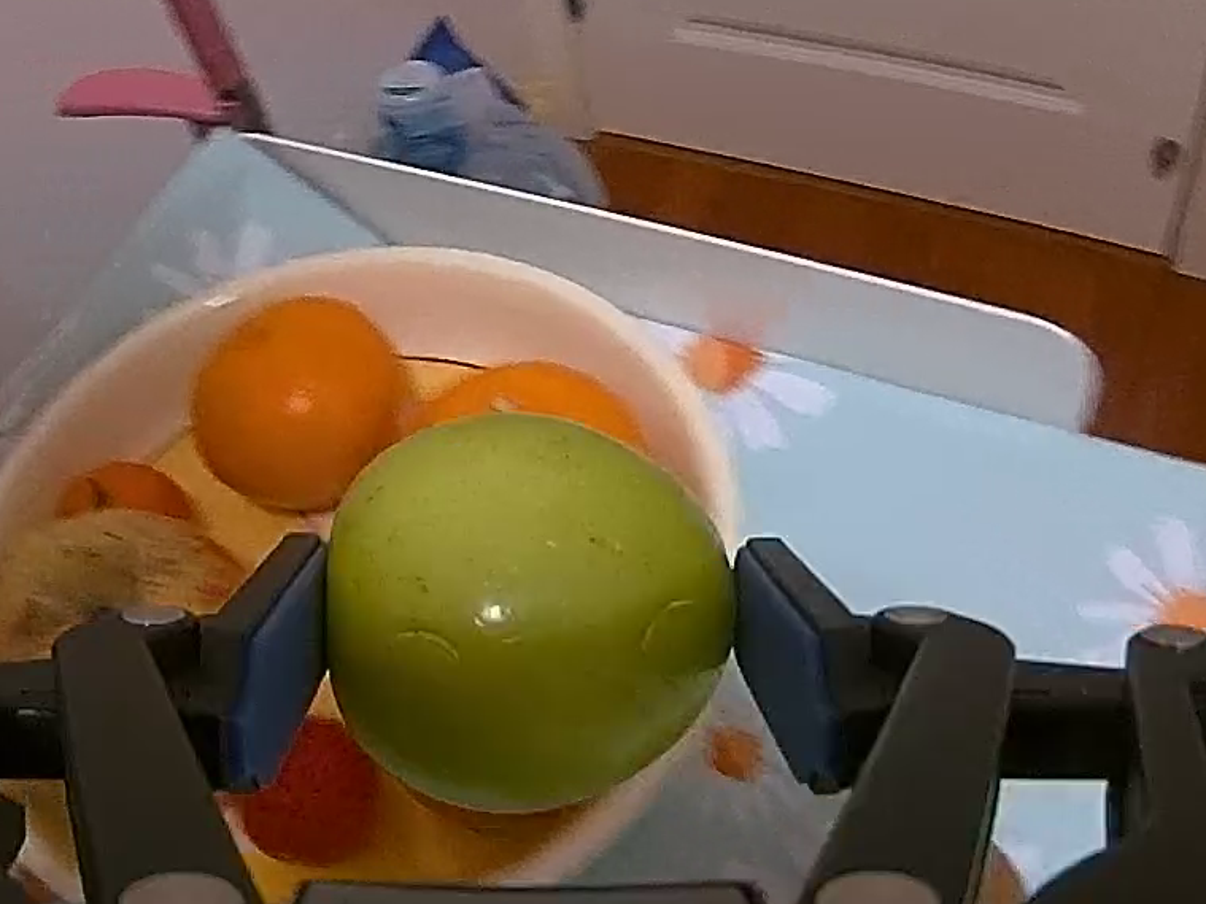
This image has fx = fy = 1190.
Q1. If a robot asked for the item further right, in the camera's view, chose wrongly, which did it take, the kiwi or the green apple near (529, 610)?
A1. the kiwi

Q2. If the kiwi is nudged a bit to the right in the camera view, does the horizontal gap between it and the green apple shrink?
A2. yes

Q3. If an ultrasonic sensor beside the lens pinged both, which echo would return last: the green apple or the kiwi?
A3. the kiwi

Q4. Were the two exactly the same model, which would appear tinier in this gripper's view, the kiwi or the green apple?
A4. the kiwi

